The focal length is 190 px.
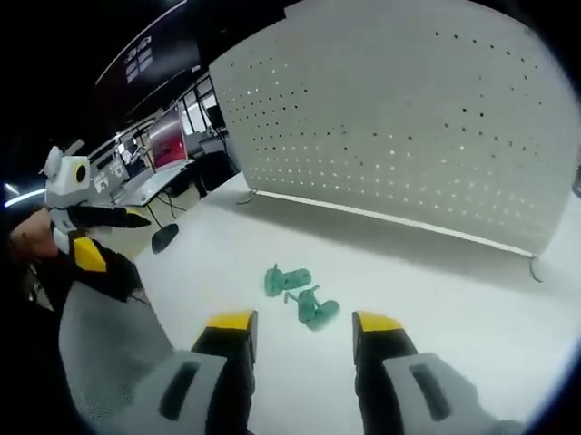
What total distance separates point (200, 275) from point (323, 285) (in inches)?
8.75

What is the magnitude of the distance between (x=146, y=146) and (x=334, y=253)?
499.0 cm

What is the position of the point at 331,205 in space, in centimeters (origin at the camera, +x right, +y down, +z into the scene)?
(6.0, -3.5, 38.3)

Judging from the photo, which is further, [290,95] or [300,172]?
[300,172]

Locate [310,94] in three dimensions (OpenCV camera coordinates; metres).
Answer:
(0.014, -0.197, 0.248)

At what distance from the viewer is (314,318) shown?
209 mm

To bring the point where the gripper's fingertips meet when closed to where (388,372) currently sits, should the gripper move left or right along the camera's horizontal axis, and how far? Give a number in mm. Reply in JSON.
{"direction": "right", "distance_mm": 18}

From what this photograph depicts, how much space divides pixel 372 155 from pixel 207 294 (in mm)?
338

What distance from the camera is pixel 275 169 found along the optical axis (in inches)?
15.90

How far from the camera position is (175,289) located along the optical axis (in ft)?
0.938

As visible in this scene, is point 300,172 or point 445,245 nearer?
point 445,245

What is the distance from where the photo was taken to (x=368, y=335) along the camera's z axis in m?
0.072

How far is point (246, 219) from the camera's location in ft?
1.358

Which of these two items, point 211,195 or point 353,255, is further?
point 211,195

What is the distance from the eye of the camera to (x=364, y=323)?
0.082 metres

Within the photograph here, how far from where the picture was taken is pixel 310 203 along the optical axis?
16.03 inches

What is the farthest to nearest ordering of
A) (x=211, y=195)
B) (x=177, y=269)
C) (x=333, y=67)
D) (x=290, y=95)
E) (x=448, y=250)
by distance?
1. (x=211, y=195)
2. (x=177, y=269)
3. (x=290, y=95)
4. (x=448, y=250)
5. (x=333, y=67)

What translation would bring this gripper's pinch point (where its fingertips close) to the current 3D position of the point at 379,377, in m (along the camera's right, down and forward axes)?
(0.015, -0.003, -0.082)

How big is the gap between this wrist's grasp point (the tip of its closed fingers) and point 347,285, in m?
0.125

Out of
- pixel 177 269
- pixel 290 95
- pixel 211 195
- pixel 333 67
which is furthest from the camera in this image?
pixel 211 195

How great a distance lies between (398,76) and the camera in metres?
0.164

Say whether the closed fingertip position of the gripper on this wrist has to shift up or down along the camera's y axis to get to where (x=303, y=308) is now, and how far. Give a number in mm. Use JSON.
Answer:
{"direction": "down", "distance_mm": 50}

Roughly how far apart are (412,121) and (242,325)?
0.908 feet

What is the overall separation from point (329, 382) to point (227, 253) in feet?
0.913

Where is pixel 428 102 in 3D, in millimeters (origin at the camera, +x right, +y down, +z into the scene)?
(157, -149, 164)

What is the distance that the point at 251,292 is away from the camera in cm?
26.1

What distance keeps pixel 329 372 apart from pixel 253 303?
140 millimetres
